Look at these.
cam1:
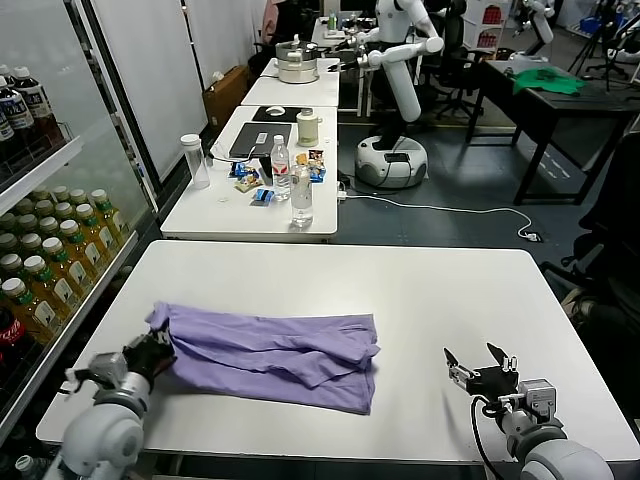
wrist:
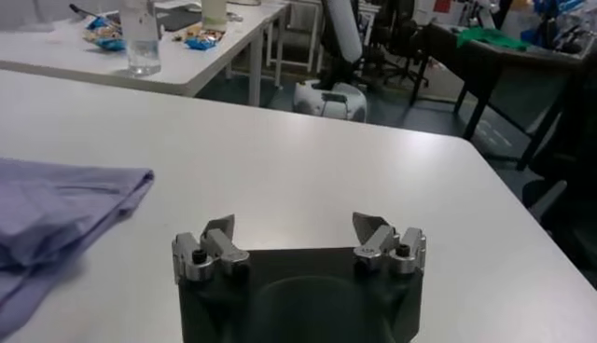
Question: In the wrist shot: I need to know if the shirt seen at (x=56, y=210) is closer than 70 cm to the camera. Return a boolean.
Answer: True

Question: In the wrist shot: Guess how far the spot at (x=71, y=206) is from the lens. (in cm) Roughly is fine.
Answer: 31 cm.

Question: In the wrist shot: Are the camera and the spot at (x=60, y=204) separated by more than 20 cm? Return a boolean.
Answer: True

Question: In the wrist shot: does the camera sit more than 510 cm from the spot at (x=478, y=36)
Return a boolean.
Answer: False

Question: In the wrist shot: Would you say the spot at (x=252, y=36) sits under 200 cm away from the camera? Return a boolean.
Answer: True

